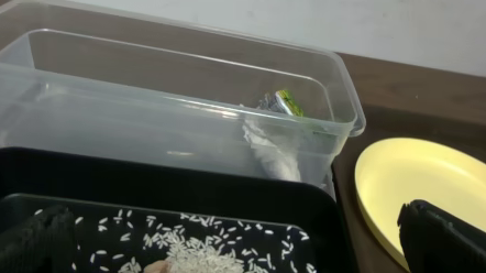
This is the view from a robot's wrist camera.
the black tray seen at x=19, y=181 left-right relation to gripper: Left.
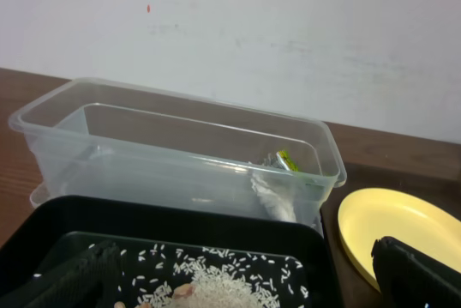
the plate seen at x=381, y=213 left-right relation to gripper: Right.
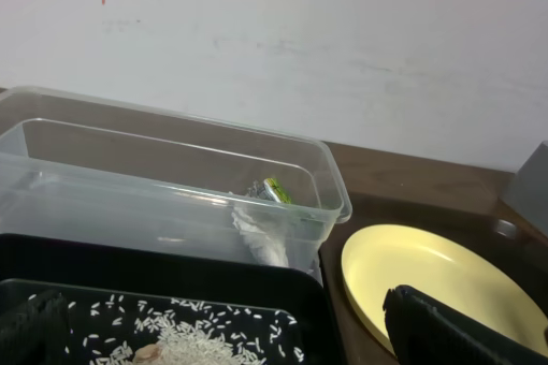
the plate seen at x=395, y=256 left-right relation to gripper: Right.
